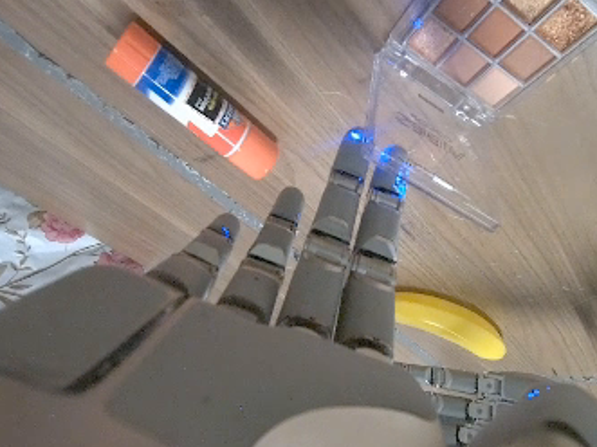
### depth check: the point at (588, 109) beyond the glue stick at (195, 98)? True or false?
False.

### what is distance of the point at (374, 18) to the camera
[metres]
0.188 m.

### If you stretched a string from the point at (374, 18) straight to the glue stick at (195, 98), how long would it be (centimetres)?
11.0 cm.

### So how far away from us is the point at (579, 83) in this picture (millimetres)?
180 mm.

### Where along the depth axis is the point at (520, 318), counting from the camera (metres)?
0.392 m.

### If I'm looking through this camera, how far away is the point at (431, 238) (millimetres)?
321 mm.

